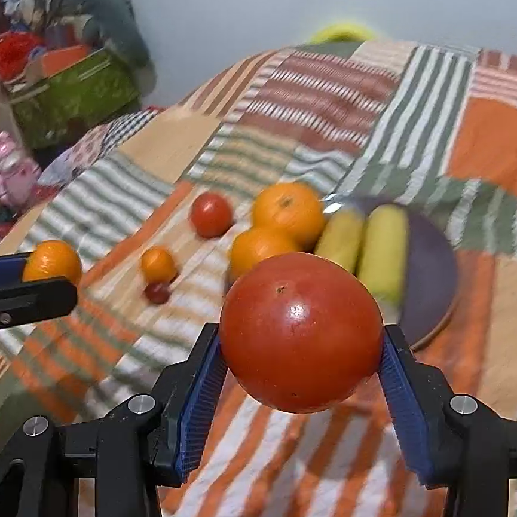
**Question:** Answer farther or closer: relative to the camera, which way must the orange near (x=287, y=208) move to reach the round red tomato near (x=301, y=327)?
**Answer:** Closer

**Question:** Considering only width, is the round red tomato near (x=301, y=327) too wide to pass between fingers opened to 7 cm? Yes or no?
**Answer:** No

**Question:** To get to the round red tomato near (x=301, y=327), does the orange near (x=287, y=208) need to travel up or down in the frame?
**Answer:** Down

